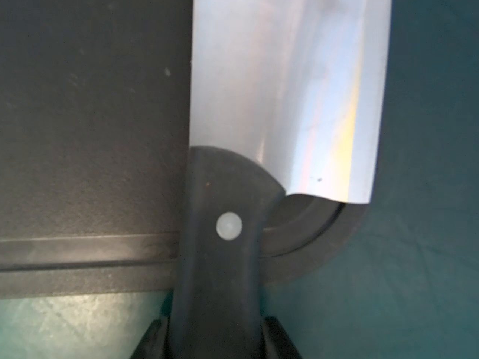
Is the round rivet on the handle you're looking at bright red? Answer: No, the round rivet on the handle is a pale silvery grey.
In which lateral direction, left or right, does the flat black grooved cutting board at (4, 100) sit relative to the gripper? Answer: It's left for the flat black grooved cutting board at (4, 100).
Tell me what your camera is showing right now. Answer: A cleaver-like knife with a dark handle and a shiny wide blade lies over a dark grooved board on a teal-green surface, with the gripper's dark tips at the bottom edge.
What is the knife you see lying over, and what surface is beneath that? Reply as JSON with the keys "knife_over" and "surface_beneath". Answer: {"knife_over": "dark grooved board", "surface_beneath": "teal-green surface"}
